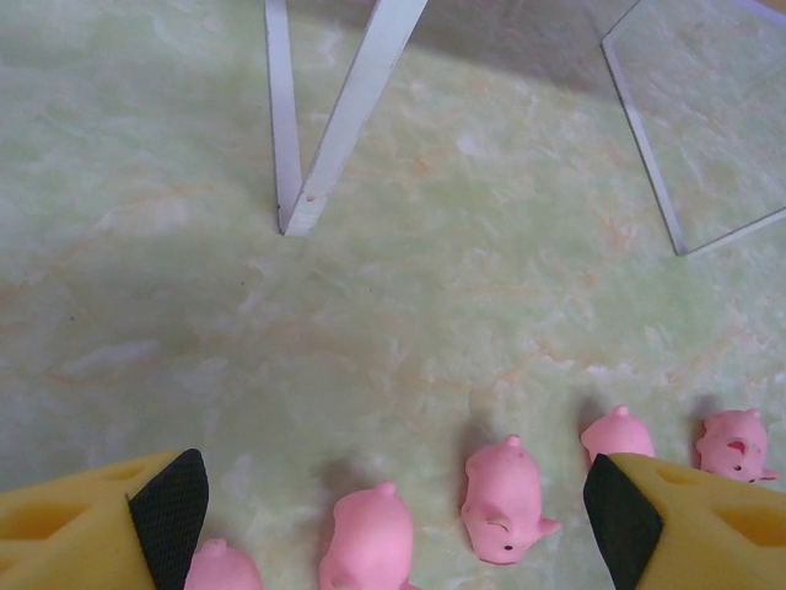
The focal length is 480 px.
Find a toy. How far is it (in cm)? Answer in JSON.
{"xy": [500, 510], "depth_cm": 18.6}
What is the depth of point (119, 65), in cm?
21.3
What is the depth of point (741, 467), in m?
0.254
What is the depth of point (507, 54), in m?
0.343
